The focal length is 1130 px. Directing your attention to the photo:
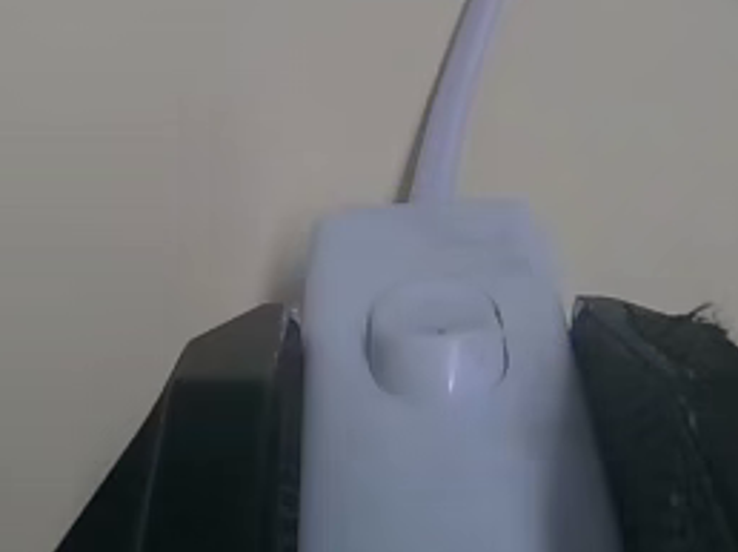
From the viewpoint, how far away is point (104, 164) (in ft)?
0.47

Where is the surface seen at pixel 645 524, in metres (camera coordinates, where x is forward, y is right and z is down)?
(0.076, 0.018, 0.017)

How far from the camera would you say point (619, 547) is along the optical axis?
0.263 feet

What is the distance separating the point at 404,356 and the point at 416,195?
57mm

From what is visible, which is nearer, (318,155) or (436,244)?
(436,244)

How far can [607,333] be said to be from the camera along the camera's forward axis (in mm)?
84

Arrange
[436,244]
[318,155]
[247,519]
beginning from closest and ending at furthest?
[247,519]
[436,244]
[318,155]

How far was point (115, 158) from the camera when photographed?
144 mm

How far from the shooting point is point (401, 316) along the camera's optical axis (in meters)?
0.09

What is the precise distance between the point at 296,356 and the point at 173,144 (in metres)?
0.06

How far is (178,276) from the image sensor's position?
0.14 meters

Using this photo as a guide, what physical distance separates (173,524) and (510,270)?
1.66 inches

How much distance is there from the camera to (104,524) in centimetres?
6.9

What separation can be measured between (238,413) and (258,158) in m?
0.07

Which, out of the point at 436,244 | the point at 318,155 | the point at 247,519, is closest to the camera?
the point at 247,519

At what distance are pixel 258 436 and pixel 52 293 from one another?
0.07 meters

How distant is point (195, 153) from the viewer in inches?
5.75

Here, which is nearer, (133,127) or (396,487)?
(396,487)

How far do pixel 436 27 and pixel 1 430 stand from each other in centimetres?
8.5

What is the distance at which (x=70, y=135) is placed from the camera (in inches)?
5.73

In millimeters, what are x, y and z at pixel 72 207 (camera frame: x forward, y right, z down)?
(139, -37, -9)

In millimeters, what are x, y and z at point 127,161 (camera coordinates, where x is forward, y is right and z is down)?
(144, -31, -15)
